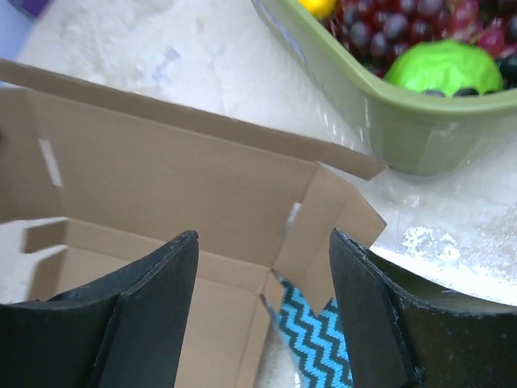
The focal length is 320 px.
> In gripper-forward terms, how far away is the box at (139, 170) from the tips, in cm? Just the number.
8.7
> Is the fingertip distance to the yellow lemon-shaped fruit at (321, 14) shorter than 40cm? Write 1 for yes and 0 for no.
1
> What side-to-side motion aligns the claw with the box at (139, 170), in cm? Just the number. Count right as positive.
-9.3
